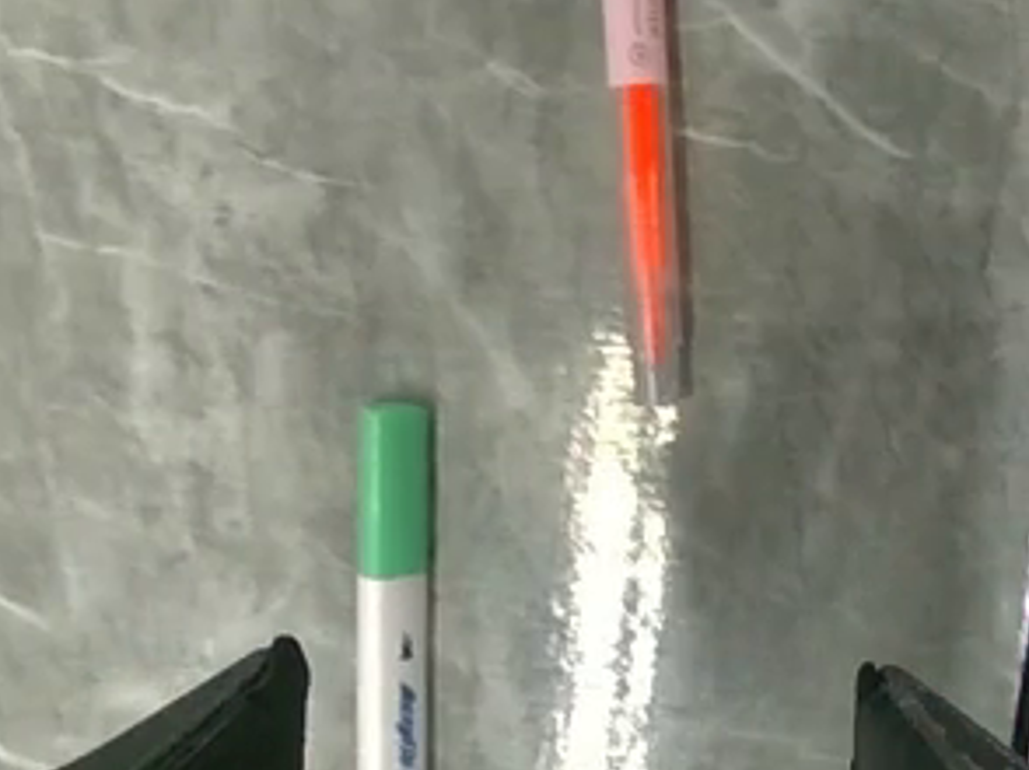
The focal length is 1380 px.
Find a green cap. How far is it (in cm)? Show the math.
Position in the image: (400, 428)
Endpoints: (395, 404), (395, 575)
Span in the image = 575 - 404 = 171 px
Physical span: about 3.0 cm
Depth = focal length * physical span / span in the image = 1380 * 3.0 / 171 = 24.2 cm
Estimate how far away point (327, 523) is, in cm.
25.5
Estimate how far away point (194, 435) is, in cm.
25.8
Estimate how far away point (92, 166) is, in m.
0.253
